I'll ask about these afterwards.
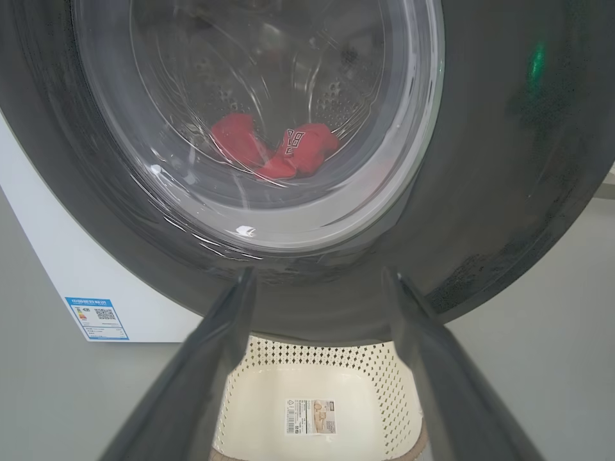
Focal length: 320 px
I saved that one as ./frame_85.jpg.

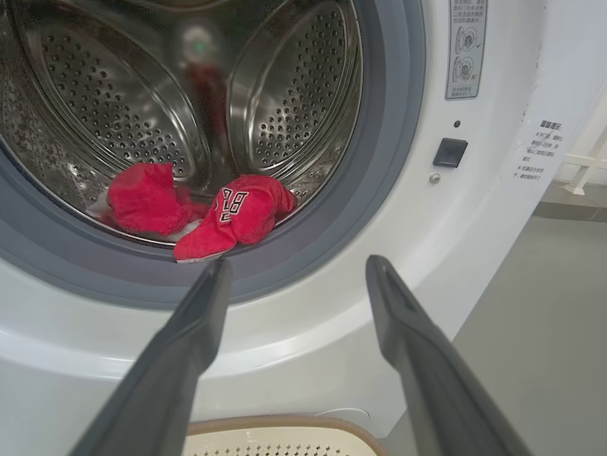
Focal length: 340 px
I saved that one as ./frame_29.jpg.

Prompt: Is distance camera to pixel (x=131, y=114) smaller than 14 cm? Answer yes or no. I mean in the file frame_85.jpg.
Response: No.

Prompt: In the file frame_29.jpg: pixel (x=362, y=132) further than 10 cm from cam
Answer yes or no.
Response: Yes.

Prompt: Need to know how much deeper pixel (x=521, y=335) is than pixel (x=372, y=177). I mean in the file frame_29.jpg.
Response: 51.8 cm.

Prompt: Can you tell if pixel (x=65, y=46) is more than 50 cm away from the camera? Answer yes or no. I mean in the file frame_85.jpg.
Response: No.

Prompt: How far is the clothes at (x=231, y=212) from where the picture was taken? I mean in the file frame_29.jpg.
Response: 32.7 cm.

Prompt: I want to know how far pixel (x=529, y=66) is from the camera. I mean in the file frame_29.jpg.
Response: 21.8 cm.

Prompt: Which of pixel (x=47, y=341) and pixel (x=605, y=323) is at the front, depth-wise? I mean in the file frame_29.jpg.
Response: Pixel (x=47, y=341).

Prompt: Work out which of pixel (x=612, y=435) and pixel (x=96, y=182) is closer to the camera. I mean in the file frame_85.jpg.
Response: Pixel (x=96, y=182).

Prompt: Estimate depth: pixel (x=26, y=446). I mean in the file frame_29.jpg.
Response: 36.2 cm.

